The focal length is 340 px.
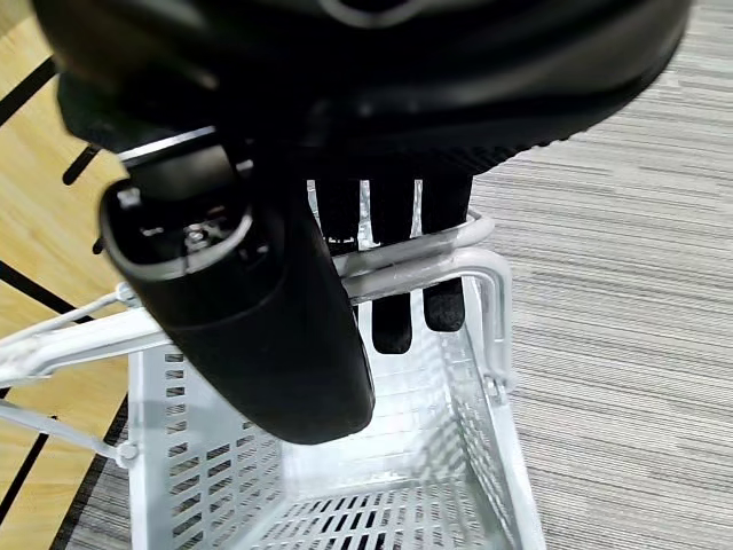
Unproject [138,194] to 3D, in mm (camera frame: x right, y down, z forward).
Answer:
(-40, -16, 61)

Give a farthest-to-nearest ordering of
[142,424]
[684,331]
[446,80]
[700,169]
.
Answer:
1. [700,169]
2. [684,331]
3. [142,424]
4. [446,80]

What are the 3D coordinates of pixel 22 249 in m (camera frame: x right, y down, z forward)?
(-0.383, -0.041, 0.380)

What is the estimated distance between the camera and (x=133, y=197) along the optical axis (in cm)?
6.1

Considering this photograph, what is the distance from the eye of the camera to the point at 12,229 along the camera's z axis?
36.7 centimetres

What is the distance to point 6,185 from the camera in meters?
0.356

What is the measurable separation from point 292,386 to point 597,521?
0.658 m

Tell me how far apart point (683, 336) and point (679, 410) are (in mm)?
151

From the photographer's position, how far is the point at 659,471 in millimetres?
540

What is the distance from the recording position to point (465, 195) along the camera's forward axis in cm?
10.3

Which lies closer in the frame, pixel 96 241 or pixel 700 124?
pixel 96 241

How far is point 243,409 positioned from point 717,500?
30.24 inches

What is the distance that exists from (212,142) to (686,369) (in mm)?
844

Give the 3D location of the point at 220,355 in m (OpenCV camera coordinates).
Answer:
(-0.028, 0.013, 0.066)

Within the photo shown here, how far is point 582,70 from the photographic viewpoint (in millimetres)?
49

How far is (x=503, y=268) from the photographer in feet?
0.332

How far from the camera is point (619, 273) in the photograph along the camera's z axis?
2.410 ft

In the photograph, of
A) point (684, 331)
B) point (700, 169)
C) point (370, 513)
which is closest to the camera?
point (370, 513)

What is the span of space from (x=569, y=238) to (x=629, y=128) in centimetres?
45.7

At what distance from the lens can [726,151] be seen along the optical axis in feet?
2.912

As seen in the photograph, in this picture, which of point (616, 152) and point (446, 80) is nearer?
point (446, 80)

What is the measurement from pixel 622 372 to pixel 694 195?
533 millimetres

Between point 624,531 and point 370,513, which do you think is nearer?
point 370,513
